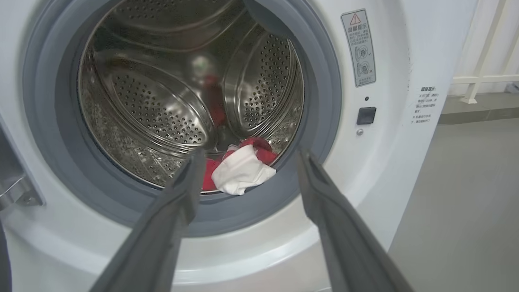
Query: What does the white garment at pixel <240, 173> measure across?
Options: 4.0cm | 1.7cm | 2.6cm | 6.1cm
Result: 6.1cm
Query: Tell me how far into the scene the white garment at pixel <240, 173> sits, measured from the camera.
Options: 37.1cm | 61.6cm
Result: 37.1cm
